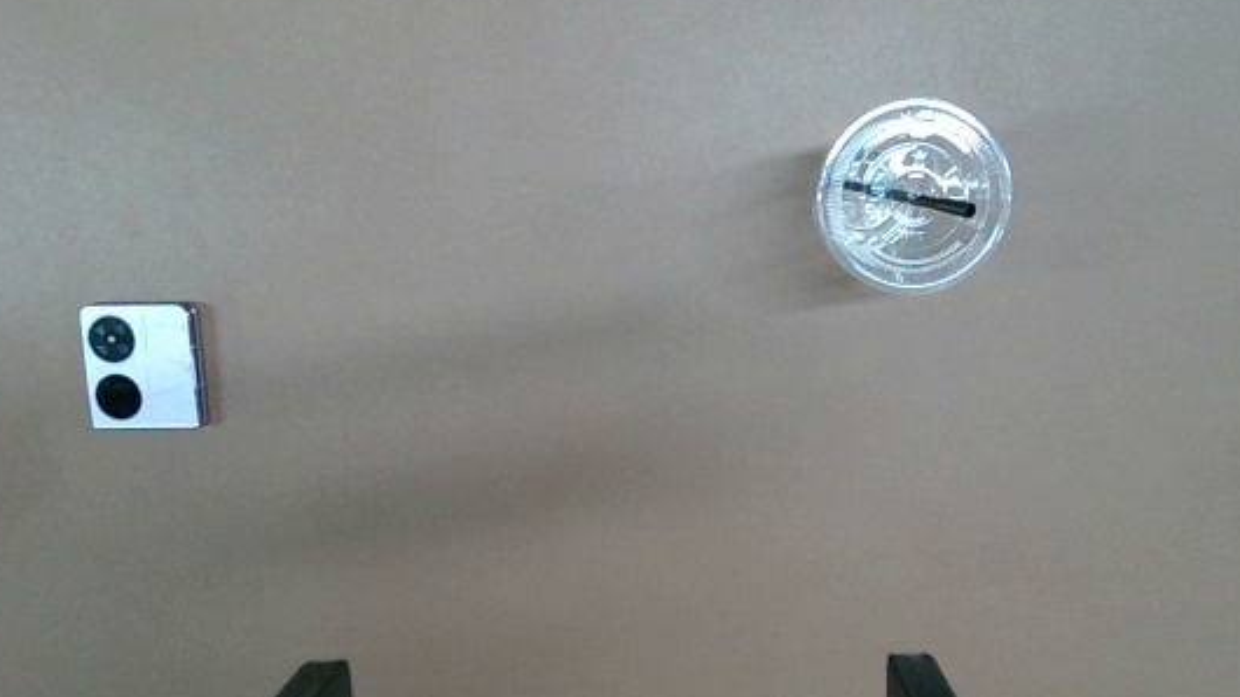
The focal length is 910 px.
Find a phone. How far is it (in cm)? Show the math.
Pixel: (143, 349)
Edge pixels: (139, 303), (149, 428)
Apparent size = sqrt((149 - 139)**2 + (428 - 303)**2) = 125 px
Physical size ~ 8.6 cm
Distance from the camera = focal length * physical size / apparent size = 910 * 8.6 / 125 = 62.6 cm
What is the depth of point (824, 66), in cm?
58.1
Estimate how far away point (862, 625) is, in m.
0.65
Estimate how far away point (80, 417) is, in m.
0.63
